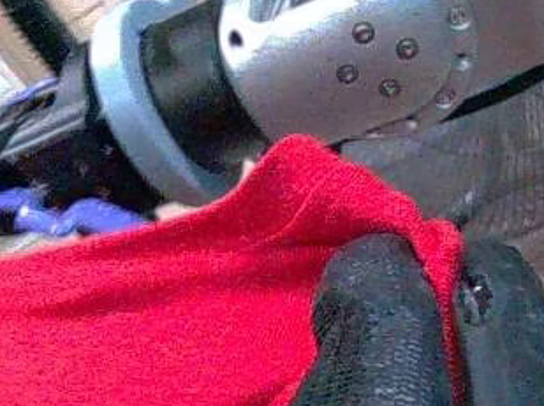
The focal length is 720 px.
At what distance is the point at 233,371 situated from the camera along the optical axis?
0.366ft

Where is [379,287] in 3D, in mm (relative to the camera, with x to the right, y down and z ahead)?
(11, 9, 75)

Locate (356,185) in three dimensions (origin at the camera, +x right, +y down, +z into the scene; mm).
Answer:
(12, -2, 97)

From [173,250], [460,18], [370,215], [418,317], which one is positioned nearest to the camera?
[418,317]

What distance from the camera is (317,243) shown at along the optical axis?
0.106m

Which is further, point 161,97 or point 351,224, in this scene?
point 161,97

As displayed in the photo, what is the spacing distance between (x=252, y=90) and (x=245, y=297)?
0.314 feet

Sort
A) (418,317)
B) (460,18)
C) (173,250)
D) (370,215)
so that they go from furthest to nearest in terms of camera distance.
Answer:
(460,18) → (173,250) → (370,215) → (418,317)

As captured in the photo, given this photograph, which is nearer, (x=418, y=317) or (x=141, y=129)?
(x=418, y=317)

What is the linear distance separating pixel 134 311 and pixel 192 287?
0.014 m

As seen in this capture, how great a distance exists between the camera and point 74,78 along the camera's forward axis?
0.714ft

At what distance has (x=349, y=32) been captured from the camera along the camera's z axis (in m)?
0.187

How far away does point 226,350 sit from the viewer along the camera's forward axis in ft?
0.371

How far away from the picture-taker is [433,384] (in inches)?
2.47

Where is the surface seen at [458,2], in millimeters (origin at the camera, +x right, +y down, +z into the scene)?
(47, -51, 178)

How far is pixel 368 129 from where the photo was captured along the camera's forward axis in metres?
0.206

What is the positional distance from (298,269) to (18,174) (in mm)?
145

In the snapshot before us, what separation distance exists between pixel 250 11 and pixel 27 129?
0.236 ft

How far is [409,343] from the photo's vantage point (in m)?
0.066

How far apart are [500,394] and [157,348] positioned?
0.234 feet

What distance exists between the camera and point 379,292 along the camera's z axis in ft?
0.244

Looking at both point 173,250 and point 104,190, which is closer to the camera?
point 173,250

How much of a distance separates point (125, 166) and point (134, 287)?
9.1 cm
